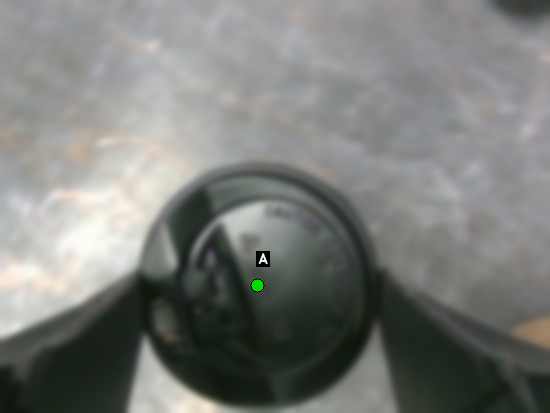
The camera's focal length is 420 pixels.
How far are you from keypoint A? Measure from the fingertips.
0.3 inches
